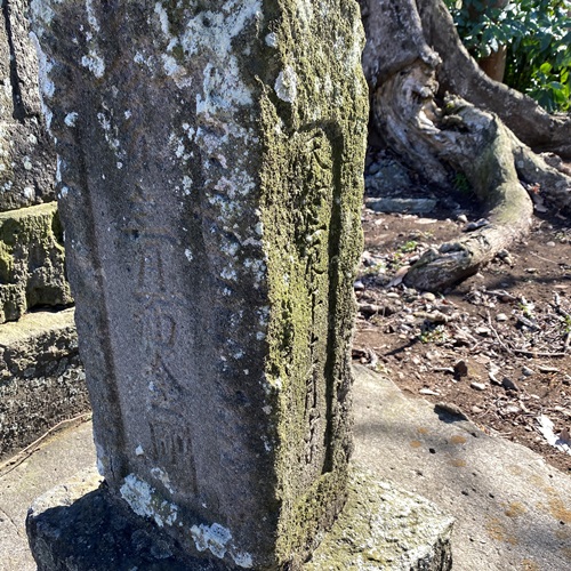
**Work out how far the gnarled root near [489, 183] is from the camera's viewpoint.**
3.00 m

